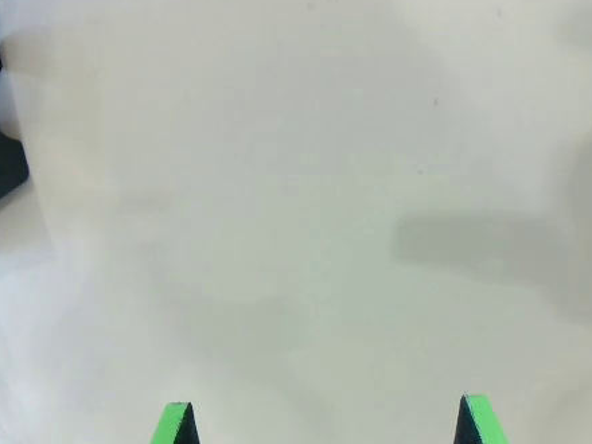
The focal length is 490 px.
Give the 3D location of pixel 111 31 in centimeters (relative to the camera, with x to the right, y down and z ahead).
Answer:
(-14.2, -14.9, 33.9)

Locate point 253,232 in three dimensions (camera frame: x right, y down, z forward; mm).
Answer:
(-28, 6, 320)

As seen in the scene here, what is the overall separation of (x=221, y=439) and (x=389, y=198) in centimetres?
25.5

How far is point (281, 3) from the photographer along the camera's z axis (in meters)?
0.276

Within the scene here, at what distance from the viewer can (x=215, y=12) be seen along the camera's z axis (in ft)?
0.974

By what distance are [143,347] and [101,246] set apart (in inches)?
3.69

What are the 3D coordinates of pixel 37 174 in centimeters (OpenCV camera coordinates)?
(-24.3, -5.0, 41.4)

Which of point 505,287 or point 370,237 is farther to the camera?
point 370,237

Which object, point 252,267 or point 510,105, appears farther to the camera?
point 252,267

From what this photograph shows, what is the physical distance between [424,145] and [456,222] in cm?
4.6

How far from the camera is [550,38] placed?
21.6cm

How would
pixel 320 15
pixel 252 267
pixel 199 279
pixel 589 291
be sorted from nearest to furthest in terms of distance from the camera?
pixel 589 291, pixel 320 15, pixel 252 267, pixel 199 279

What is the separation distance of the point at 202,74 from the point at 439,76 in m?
0.153

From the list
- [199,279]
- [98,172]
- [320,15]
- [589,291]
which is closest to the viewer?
[589,291]

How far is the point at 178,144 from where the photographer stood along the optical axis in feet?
1.089

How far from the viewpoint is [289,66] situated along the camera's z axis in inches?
11.16

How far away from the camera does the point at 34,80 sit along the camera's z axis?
1.284ft

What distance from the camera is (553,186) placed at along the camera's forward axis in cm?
23.1

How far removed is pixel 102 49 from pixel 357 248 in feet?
0.813

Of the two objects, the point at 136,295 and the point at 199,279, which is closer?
the point at 199,279

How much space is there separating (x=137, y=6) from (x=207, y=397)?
31.1 cm

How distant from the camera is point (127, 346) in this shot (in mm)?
408

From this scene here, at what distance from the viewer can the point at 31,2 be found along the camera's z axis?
375 millimetres
